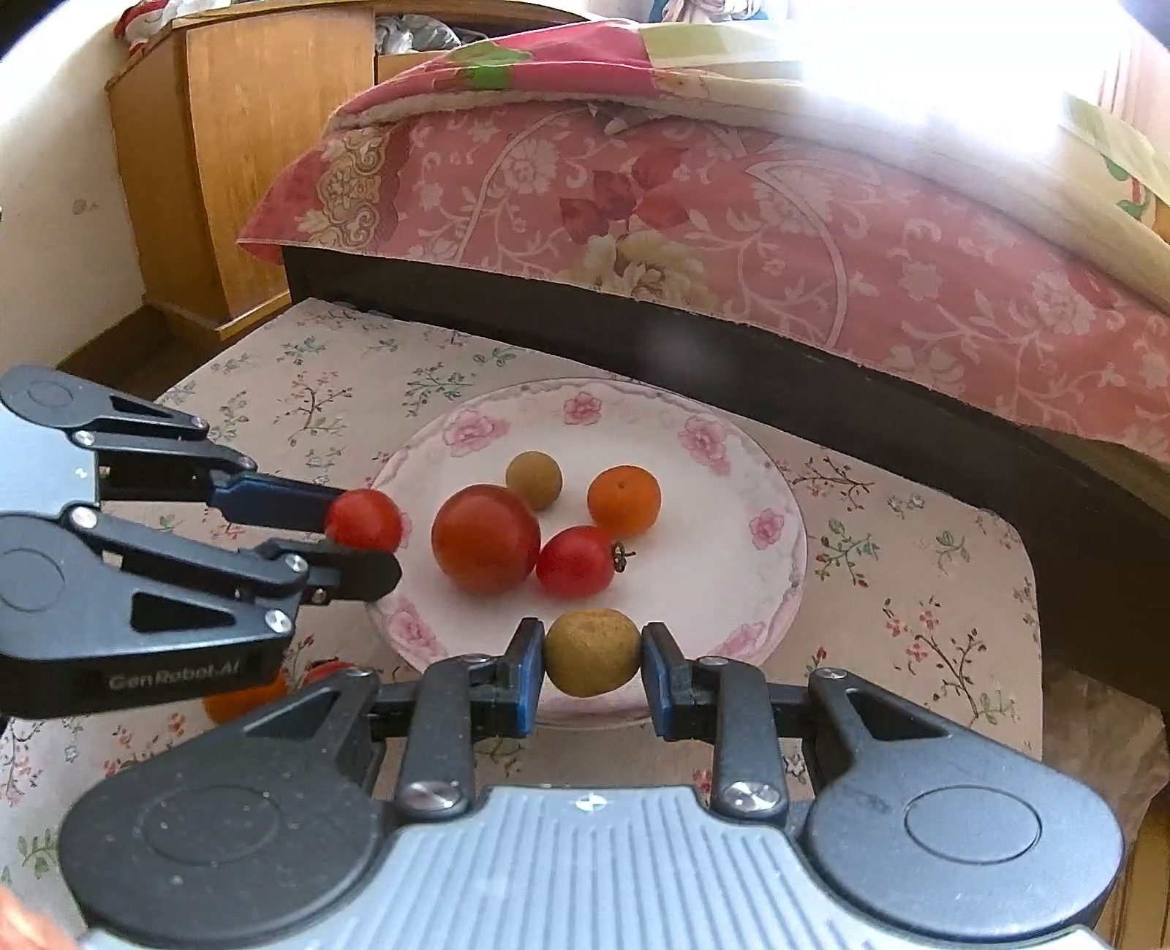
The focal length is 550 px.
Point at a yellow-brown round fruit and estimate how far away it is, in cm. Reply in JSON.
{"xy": [591, 647], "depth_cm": 13.3}
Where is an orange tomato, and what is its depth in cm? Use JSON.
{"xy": [623, 499], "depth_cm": 22.9}
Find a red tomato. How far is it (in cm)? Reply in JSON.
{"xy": [485, 536], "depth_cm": 19.9}
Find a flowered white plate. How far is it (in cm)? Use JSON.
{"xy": [721, 562], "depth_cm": 23.0}
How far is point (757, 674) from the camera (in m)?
0.095
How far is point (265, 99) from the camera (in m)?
0.530
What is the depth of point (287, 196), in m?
0.364
